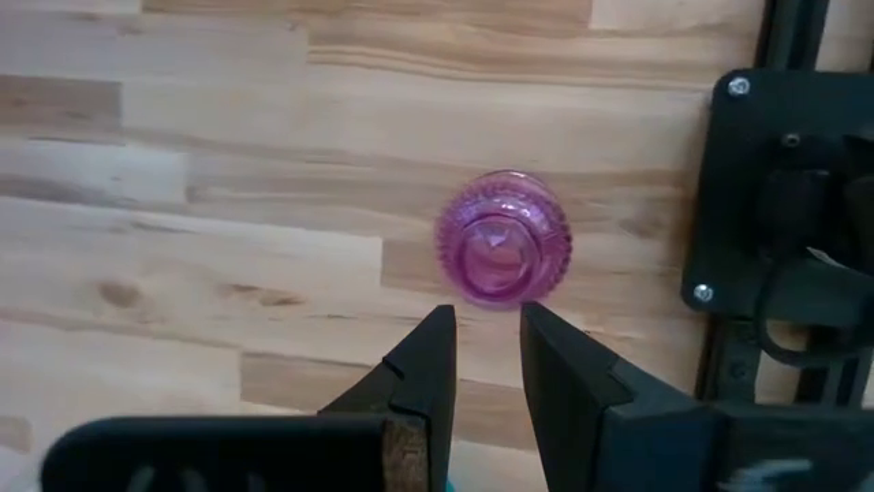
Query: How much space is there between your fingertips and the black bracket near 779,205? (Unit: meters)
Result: About 0.17 m
